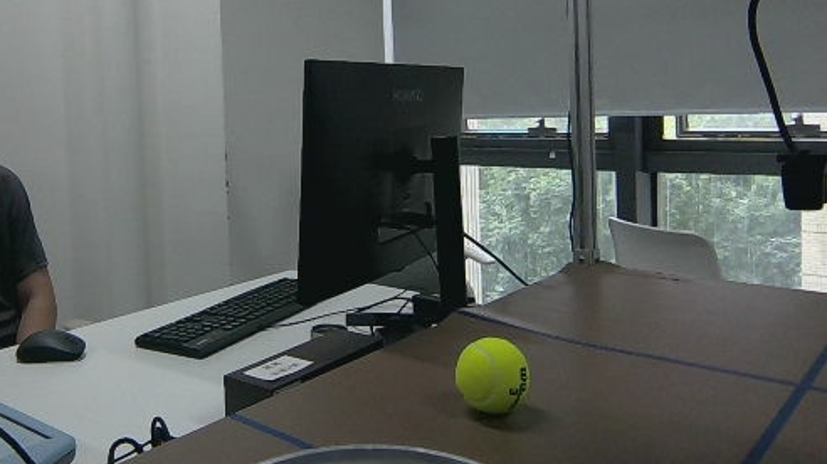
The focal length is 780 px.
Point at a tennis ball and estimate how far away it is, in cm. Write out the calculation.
Position in the image: (491, 367)
Edge pixels: (492, 338), (492, 412)
Size in pixels = 412 - 338 = 74 px
Real size ≈ 6.6 cm
Distance from the camera = focal length × real size / size in pixels = 780 × 6.6 / 74 = 69.6 cm
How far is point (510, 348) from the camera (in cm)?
72.8
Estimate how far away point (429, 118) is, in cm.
126.9
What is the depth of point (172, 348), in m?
1.237
